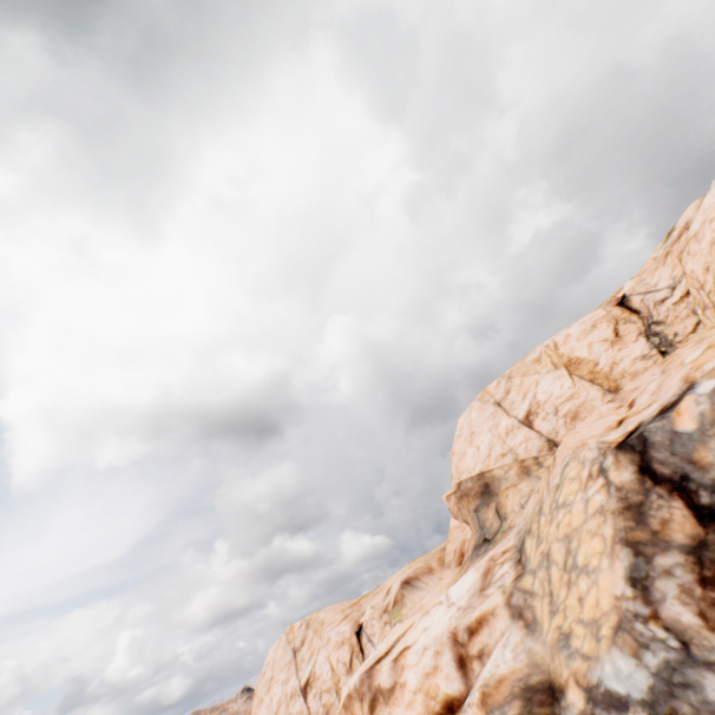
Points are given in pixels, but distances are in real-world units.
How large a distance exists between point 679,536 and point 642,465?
6.64ft

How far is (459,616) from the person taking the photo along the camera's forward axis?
583 inches

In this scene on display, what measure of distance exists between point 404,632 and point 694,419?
1370cm

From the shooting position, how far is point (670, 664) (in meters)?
8.29

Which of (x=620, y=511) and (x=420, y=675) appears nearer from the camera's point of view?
(x=620, y=511)

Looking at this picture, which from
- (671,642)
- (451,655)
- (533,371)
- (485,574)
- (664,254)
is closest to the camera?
(671,642)

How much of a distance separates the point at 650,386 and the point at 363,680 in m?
16.4

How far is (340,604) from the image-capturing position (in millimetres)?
44898

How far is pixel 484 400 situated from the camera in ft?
139

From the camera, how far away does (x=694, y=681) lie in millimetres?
7896

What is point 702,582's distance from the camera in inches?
363

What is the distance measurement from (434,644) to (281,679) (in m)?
42.8

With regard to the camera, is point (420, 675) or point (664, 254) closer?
point (420, 675)

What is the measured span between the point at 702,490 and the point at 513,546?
7828mm

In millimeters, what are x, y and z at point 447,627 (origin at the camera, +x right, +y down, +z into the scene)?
(3503, 10457, 14755)

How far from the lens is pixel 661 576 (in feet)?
31.7

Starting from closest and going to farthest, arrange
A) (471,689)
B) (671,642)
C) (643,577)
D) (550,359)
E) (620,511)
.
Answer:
(671,642)
(643,577)
(620,511)
(471,689)
(550,359)

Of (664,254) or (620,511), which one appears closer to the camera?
(620,511)

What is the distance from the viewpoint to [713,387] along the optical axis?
10783 mm

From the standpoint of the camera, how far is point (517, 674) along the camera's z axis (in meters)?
11.6

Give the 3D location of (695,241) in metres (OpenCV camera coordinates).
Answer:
(16.24, -5.55, 18.33)

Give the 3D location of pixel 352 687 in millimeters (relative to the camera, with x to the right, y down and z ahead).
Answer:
(-214, 13901, 16001)

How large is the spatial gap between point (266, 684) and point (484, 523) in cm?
3714
